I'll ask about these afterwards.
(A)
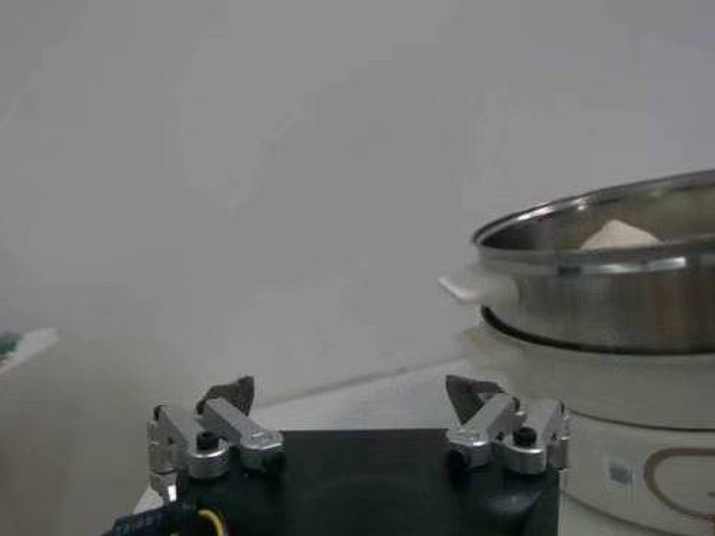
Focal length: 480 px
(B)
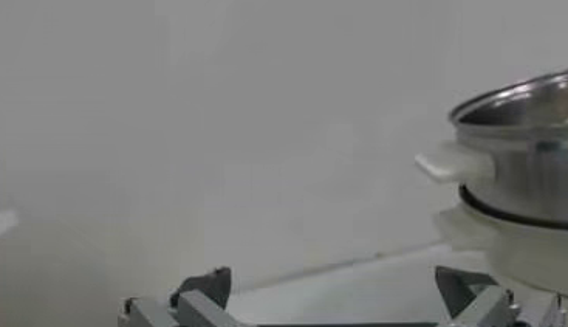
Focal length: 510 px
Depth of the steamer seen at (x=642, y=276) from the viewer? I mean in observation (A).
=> The depth is 0.315 m.
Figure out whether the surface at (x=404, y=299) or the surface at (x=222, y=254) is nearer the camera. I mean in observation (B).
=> The surface at (x=404, y=299) is closest.
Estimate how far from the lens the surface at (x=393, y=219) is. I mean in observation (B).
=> Close to 0.746 m.
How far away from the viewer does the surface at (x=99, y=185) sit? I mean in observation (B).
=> The camera is 0.754 m from the surface at (x=99, y=185).
